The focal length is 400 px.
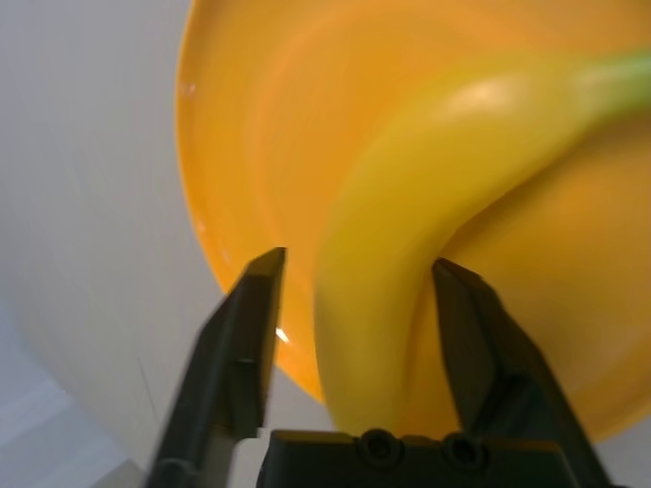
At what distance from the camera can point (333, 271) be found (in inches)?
4.35

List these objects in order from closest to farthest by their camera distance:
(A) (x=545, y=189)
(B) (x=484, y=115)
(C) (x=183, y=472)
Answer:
(C) (x=183, y=472), (B) (x=484, y=115), (A) (x=545, y=189)

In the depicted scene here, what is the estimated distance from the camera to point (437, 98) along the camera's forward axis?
94mm

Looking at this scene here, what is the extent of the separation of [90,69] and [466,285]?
0.881ft

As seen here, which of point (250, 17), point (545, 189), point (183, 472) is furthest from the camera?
point (250, 17)

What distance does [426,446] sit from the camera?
6.0 cm

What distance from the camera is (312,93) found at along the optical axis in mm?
151

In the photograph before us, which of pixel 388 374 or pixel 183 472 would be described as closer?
pixel 183 472

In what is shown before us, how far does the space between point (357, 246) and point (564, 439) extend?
6.0cm

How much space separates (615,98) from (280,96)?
0.115 meters

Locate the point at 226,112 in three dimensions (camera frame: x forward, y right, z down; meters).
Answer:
(0.176, -0.043, -0.059)

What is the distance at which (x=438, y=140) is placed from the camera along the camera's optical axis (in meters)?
0.094

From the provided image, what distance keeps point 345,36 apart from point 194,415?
0.125 metres

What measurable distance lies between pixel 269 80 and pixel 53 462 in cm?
76.3

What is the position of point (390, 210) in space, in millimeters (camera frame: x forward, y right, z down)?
(101, 16, -9)

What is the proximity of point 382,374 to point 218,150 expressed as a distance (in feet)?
0.415

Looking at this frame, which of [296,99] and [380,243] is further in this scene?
[296,99]

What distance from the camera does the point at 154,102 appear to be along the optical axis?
0.723 ft

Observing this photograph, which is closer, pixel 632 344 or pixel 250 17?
pixel 632 344

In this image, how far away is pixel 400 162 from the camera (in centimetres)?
9.9

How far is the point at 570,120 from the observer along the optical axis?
0.273 feet

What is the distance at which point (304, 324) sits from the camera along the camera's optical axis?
0.189 m

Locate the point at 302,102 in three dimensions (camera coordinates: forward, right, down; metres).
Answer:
(0.155, -0.009, -0.056)
